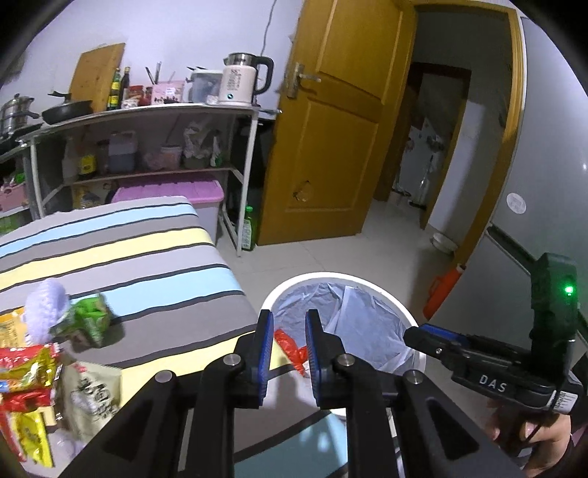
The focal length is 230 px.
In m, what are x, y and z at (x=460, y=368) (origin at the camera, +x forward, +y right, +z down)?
(0.103, 0.109, 0.072)

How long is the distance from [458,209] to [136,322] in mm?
2585

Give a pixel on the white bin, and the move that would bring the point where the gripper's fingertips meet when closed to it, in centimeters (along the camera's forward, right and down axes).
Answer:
[331, 275], offset (24.8, 6.7, -0.4)

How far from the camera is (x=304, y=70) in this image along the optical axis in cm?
76.3

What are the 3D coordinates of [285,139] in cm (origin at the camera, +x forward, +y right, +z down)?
(95.6, -2.8, -54.6)

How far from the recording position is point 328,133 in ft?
3.405

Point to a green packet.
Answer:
[88,320]

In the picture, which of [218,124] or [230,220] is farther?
[230,220]

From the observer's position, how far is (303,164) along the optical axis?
108.8 centimetres

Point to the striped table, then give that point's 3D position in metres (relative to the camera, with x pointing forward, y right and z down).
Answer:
[129, 257], at (0.242, -0.214, 0.001)

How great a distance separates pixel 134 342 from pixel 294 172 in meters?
1.072

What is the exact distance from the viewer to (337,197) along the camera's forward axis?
133.6 centimetres

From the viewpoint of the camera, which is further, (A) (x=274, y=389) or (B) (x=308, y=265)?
(B) (x=308, y=265)

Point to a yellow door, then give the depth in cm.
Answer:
[331, 147], 109.8 cm

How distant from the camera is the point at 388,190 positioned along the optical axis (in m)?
2.700

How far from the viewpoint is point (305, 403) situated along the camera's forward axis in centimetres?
15.5

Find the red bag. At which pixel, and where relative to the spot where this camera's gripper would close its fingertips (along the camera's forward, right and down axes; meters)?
(290,344), offset (0.210, -0.001, 0.103)

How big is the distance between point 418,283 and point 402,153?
2055mm

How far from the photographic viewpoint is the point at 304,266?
120.1 centimetres

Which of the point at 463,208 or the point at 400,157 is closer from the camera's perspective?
the point at 463,208

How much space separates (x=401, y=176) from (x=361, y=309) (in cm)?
305.2

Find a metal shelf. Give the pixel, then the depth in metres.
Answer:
[147,110], 0.572 metres

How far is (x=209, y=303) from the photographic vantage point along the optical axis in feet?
0.724
